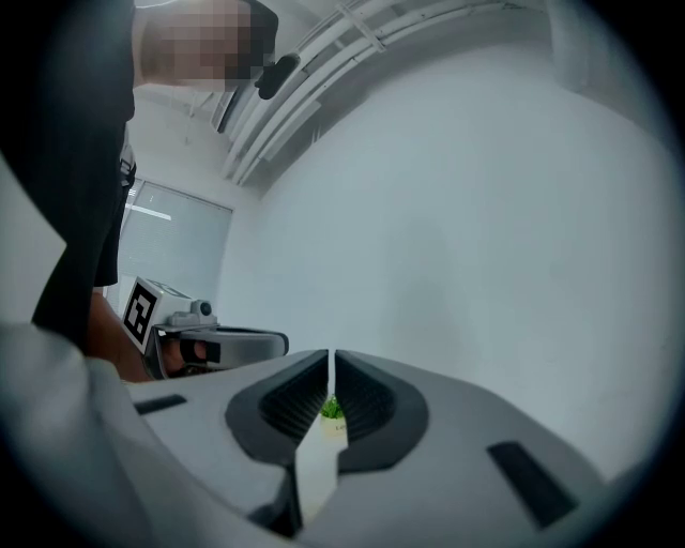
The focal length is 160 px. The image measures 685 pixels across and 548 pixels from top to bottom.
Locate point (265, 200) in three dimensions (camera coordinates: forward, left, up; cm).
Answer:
(156.5, 81.1, 77.7)

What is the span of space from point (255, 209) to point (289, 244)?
3.475 feet

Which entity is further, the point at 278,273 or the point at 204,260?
the point at 204,260

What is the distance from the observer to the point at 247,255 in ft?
5.088

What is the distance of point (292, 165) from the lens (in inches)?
50.93

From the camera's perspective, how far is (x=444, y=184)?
0.448 m

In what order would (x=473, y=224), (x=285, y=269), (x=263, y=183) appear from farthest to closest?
(x=263, y=183), (x=285, y=269), (x=473, y=224)

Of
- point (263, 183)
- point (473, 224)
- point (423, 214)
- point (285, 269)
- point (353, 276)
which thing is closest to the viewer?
point (473, 224)

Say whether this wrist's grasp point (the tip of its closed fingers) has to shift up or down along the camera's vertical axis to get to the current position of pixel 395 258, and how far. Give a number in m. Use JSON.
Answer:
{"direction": "up", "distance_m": 0.103}

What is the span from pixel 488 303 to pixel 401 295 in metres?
0.253

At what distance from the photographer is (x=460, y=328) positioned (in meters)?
0.371

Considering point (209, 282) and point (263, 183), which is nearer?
point (209, 282)

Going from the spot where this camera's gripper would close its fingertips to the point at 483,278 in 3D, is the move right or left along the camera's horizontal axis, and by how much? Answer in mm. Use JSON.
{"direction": "right", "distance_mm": 386}

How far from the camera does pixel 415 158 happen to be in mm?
526

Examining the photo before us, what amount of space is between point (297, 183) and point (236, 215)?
863 mm

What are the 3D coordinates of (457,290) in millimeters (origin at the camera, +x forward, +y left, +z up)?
(394, -323, -49)

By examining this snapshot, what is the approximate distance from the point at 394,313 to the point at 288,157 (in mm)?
1761

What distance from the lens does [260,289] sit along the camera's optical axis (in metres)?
1.234

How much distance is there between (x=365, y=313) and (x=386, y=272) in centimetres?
16.8

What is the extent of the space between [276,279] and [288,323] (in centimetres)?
33.3

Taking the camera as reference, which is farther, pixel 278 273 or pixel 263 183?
pixel 263 183

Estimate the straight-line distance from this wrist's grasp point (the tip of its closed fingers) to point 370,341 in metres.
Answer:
0.493

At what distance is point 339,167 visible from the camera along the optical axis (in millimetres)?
825

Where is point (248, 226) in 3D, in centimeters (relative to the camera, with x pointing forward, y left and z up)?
(159.5, 101.2, 51.0)

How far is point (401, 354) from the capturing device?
465 millimetres

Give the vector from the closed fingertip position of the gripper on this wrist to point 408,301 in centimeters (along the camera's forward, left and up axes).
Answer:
(37.9, -21.8, -3.6)

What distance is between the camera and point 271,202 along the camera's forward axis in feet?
4.698
